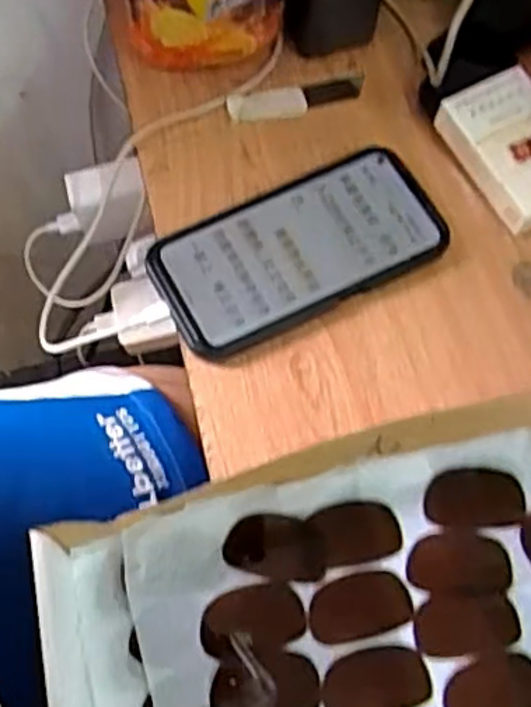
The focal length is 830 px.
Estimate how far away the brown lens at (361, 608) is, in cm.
39.8
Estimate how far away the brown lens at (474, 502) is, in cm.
41.4
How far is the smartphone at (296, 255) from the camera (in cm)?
48.0
